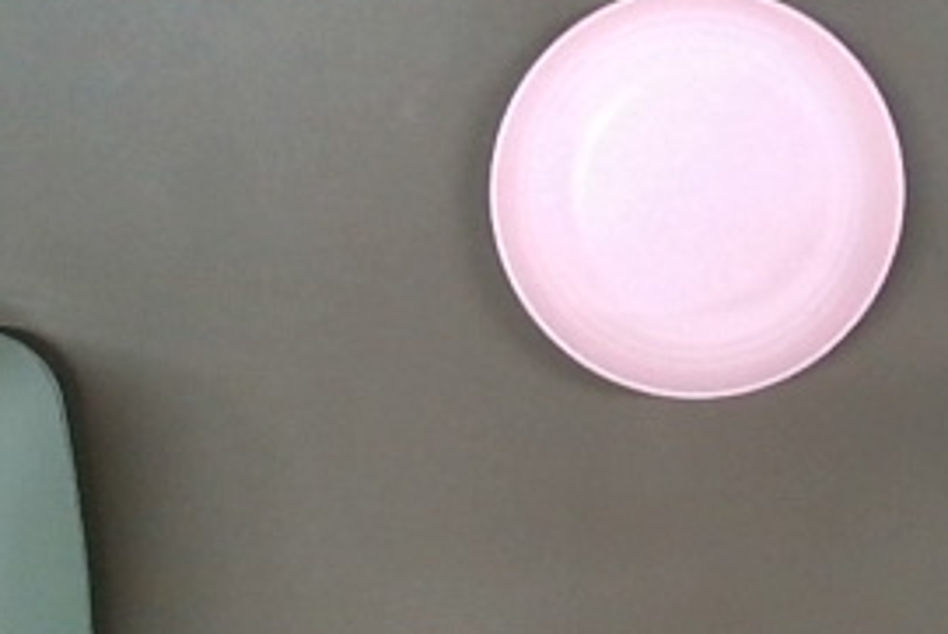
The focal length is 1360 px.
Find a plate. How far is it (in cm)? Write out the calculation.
Location: (697, 159)
Opposite edges: (552, 45), (842, 335)
Size in the image = √((842 - 552)² + (335 - 45)²) = 410 px
True size ≈ 20.0 cm
Depth = focal length × true size / size in the image = 1360 × 20.0 / 410 = 66.3 cm
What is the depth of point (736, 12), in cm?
65.6
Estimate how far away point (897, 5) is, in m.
0.67
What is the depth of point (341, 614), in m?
0.70
